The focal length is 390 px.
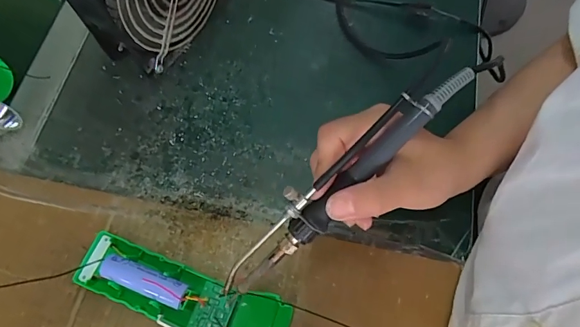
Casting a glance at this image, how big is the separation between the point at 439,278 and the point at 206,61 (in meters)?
0.281

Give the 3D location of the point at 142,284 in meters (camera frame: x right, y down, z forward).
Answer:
(-0.104, 0.085, 0.276)

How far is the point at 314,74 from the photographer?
1.237ft

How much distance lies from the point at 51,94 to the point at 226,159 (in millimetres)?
175

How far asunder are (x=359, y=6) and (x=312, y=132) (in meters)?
0.149

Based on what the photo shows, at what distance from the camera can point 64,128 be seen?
0.354 meters

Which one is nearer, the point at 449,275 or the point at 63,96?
the point at 449,275

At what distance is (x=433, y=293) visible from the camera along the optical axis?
0.993 ft

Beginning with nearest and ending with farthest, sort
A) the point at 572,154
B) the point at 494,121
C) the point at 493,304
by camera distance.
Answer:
1. the point at 572,154
2. the point at 493,304
3. the point at 494,121

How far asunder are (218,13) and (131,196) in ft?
0.649

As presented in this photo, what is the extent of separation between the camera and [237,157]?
1.143ft

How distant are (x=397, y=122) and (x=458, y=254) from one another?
0.464ft

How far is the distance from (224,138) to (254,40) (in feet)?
0.341

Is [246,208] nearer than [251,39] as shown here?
Yes

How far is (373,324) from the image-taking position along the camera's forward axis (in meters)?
0.298

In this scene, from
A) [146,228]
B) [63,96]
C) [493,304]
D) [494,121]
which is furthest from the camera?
[63,96]

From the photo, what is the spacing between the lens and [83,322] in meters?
0.293

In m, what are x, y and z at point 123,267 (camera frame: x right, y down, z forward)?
(-0.118, 0.074, 0.279)

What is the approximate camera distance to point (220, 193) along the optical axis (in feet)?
1.105

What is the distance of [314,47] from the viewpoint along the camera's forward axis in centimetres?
38.4

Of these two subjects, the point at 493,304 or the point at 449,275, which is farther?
the point at 449,275

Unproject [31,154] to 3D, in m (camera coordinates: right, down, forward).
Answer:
(-0.225, -0.008, 0.342)

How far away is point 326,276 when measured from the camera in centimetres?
30.7
